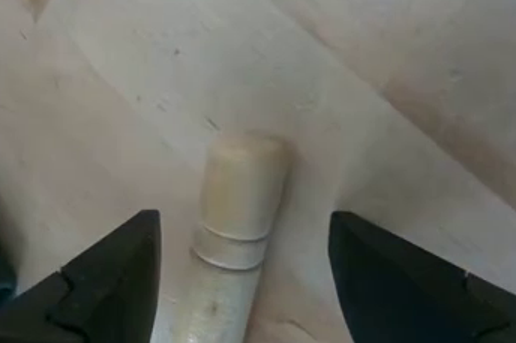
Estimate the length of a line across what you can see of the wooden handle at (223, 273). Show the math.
True size ≈ 1.5 cm
Edges: (190, 267), (256, 280)
Apparent size = √((256 - 190)² + (280 - 267)²) = 67 px
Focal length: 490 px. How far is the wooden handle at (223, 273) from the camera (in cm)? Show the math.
Depth = focal length × true size / apparent size = 490 × 1.5 / 67 = 11.0 cm
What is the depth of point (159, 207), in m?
0.123
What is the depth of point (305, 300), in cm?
11.2
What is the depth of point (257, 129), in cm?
10.9
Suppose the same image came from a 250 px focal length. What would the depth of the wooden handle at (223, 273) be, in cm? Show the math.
Depth = focal length × true size / apparent size = 250 × 1.5 / 67 = 5.6 cm
